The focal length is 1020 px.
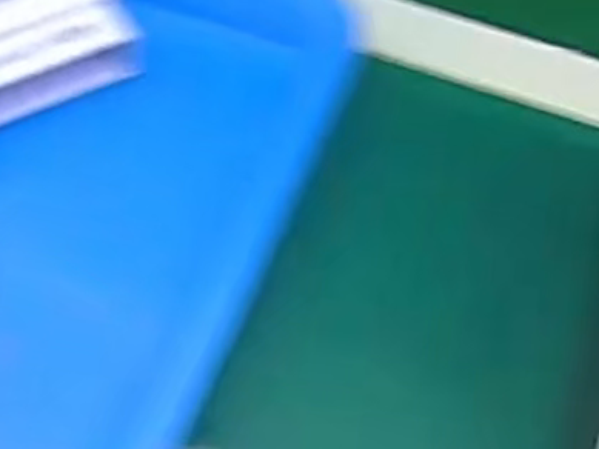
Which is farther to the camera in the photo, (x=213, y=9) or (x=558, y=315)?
(x=213, y=9)

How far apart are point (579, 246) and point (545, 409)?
0.07 metres

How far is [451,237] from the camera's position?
0.45 meters

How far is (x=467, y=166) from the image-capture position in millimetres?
449

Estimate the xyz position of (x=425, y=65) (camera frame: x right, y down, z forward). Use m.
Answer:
(0.057, -0.073, 0.469)

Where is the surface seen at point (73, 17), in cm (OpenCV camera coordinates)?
(-10.5, -9.6, 46.4)

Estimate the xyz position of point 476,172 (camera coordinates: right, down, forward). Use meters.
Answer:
(0.076, -0.023, 0.448)

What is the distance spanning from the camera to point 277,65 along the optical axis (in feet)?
1.55

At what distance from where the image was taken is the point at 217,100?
46.9cm

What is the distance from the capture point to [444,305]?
44.4 centimetres

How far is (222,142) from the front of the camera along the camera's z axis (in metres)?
0.46

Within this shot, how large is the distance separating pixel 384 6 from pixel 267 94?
0.243ft

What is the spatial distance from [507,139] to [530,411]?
0.12 metres

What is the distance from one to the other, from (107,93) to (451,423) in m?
0.21

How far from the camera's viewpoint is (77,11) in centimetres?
46.7

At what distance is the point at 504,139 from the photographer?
0.45m

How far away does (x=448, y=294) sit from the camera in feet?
1.46

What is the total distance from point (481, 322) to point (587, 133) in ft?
0.30

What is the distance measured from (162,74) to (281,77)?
55mm
